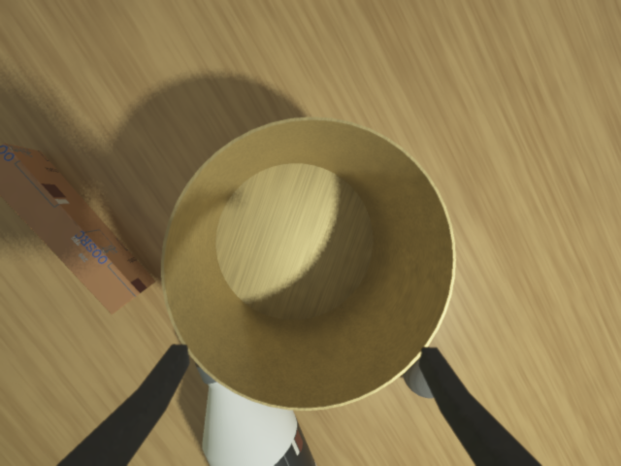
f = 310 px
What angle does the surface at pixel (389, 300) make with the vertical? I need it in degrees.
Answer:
5
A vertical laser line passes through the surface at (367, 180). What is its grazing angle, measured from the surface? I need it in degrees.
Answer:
6
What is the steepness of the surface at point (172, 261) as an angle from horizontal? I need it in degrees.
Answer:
88
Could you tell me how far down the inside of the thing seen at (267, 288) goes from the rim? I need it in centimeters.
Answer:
10.1
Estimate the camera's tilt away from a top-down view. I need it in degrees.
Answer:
10
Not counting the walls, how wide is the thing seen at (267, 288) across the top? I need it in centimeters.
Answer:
14.7
